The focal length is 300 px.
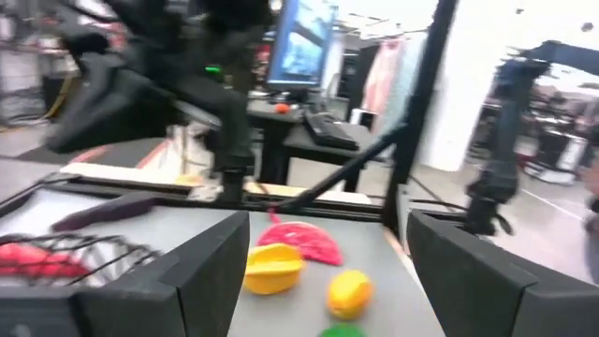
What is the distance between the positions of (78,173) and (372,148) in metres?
0.646

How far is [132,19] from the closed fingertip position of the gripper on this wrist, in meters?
0.196

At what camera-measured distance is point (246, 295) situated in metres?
0.425

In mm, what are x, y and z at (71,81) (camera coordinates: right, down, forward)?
(-2573, -997, 3344)

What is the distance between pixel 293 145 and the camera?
1.041 metres

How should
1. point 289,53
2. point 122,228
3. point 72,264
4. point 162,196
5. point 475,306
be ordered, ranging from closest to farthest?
1. point 475,306
2. point 72,264
3. point 122,228
4. point 162,196
5. point 289,53

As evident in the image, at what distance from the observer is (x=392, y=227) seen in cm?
67.5

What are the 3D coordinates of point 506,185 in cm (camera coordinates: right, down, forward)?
(46.7, 3.3, 68.6)

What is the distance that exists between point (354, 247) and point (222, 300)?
1.740ft

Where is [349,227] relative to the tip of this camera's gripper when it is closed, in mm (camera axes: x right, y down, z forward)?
(92, 101, 547)

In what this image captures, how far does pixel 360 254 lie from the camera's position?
0.567m

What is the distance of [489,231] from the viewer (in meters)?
0.739

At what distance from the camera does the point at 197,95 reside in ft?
0.727

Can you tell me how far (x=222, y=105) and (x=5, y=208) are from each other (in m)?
0.538

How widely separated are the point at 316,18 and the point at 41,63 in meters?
3.837

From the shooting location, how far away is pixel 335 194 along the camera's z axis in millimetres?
769

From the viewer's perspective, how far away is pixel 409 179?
662mm

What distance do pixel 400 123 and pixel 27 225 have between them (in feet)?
2.264

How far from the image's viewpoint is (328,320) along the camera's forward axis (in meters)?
0.406

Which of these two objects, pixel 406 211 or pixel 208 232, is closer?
pixel 208 232

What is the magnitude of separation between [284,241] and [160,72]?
373 millimetres

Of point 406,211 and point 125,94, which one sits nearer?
point 125,94

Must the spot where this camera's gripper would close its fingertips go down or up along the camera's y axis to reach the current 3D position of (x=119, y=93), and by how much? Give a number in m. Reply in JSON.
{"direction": "up", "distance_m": 0.078}

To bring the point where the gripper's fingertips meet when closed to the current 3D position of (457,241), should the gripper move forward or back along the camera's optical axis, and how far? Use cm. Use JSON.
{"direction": "back", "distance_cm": 3.0}

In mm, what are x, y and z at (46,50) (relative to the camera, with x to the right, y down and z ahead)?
(-2919, -1383, 3421)

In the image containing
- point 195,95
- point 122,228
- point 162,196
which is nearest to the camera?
point 195,95

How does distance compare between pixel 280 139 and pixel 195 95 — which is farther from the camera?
pixel 280 139
